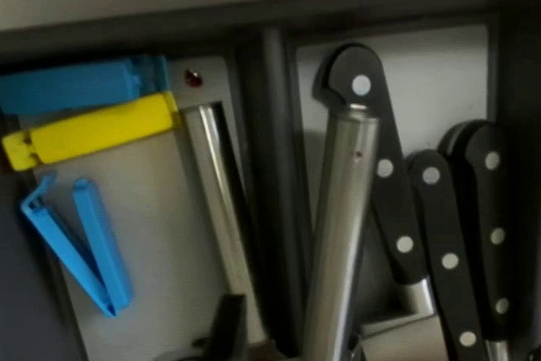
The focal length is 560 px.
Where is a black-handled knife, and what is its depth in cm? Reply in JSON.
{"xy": [432, 174], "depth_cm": 23.2}
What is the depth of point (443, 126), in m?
0.24
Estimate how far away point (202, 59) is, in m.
0.21
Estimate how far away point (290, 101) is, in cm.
21.2
